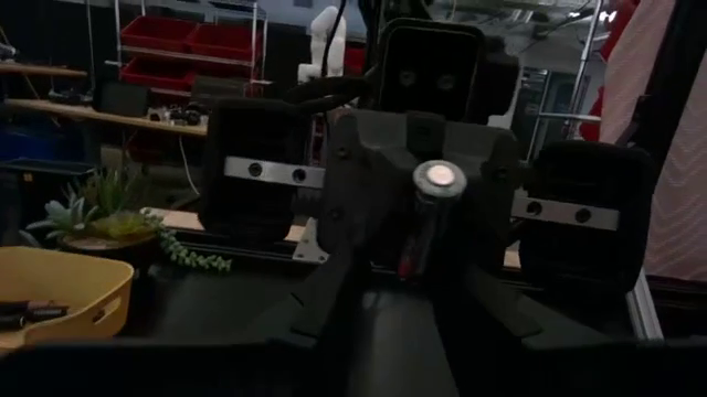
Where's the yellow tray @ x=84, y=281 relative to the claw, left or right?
left
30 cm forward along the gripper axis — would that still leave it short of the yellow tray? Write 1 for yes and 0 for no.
0
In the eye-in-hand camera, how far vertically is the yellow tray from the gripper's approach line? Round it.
14 cm down
